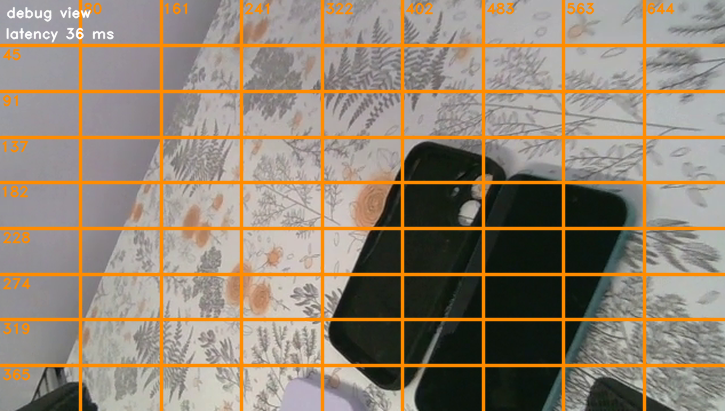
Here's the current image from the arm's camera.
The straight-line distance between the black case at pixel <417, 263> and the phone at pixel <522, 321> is 79 mm.
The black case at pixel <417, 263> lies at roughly 310 mm from the camera.
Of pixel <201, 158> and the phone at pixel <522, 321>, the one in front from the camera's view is the phone at pixel <522, 321>.
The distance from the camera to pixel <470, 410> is 252 mm.
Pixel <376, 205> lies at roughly 360 mm from the camera.
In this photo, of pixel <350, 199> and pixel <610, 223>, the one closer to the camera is pixel <610, 223>.
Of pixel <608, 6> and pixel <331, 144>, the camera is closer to pixel <608, 6>.
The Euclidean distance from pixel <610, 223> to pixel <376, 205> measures 164 mm.
